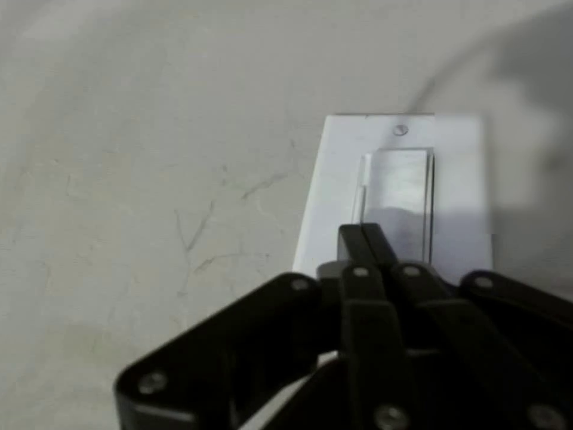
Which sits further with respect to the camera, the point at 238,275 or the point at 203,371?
the point at 238,275

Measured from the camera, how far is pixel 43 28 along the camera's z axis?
357 millimetres

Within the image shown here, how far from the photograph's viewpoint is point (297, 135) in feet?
0.762

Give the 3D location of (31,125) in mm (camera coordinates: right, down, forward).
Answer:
(-167, -58, 287)

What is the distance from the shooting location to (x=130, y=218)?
22.4 cm

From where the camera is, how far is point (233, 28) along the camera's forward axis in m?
0.302

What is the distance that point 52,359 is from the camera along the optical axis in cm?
19.0

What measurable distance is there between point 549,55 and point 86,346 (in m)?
0.267

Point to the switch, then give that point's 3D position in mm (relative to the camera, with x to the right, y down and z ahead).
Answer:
(399, 180), at (51, -16, 199)

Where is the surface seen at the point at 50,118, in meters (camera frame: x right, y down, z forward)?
(-0.154, -0.063, 0.287)

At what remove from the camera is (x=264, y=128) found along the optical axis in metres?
0.241

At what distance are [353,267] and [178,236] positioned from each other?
0.350 feet

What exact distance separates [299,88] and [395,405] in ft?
0.690

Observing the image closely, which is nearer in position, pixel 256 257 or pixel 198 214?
pixel 256 257

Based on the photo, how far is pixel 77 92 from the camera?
297mm

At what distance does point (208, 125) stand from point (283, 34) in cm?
8.7

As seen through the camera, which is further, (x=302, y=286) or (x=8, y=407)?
(x=8, y=407)

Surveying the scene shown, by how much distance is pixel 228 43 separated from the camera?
0.294m
